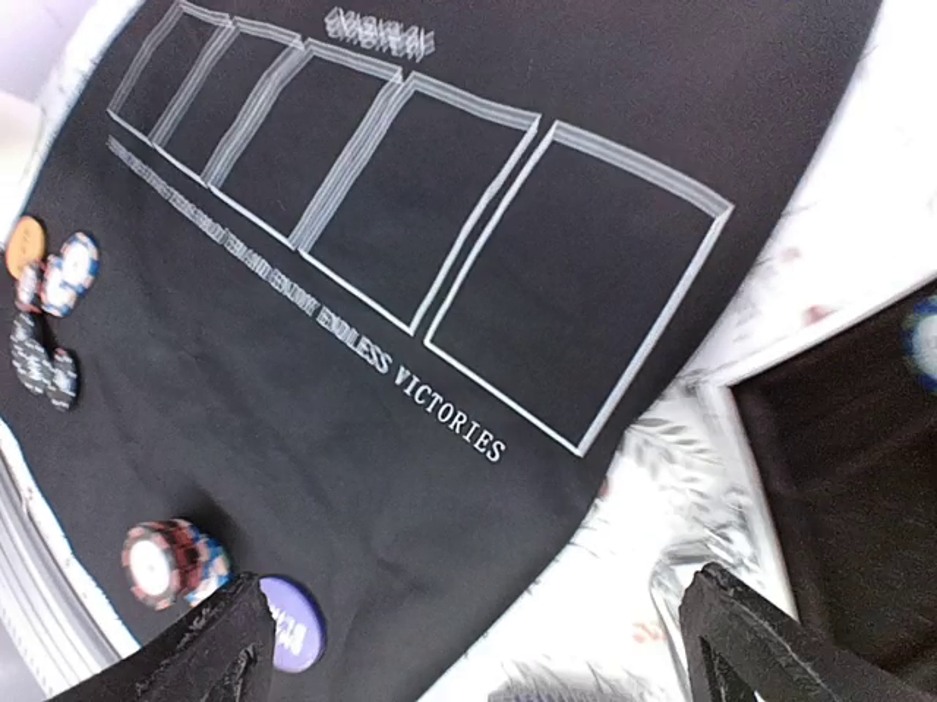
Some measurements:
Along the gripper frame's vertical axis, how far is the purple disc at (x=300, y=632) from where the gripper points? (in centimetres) It's 10.9 centimetres down in the gripper's frame.
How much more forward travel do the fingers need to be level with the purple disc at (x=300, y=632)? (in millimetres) Close to 56 millimetres.
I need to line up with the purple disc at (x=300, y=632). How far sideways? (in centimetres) 7.7 centimetres to the left, approximately.
